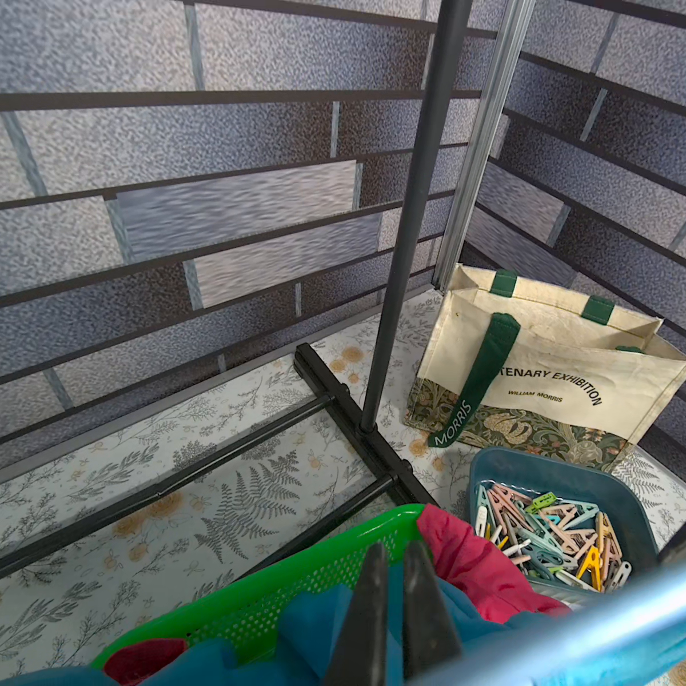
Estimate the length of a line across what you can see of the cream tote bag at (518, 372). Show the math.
Physical size ~ 33.5 cm
Edge pixels: (427, 347), (660, 412)
Size in pixels = sqrt((660 - 427)**2 + (412 - 347)**2) = 242 px
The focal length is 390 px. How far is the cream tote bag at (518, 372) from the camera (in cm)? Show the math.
Distance from the camera = focal length * physical size / size in pixels = 390 * 33.5 / 242 = 54.0 cm
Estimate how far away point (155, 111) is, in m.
0.410
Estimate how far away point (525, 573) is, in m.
0.486
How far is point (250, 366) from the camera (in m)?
0.681
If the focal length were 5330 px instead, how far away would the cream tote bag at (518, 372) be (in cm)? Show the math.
Distance from the camera = focal length * physical size / size in pixels = 5330 * 33.5 / 242 = 737.8 cm
